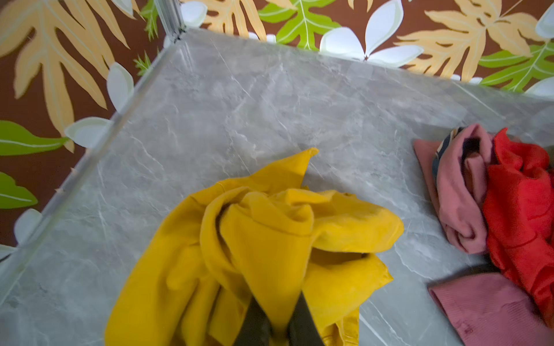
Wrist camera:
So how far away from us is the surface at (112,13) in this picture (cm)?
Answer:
33.9 cm
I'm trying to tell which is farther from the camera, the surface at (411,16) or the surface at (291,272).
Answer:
The surface at (411,16)
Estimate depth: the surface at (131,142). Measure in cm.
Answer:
31.0 cm
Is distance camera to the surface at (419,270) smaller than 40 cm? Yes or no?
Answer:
Yes
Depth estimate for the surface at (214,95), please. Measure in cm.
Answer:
36.6 cm
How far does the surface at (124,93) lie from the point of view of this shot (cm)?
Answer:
39.4 cm
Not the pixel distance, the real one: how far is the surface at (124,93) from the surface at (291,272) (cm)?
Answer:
48.3 cm
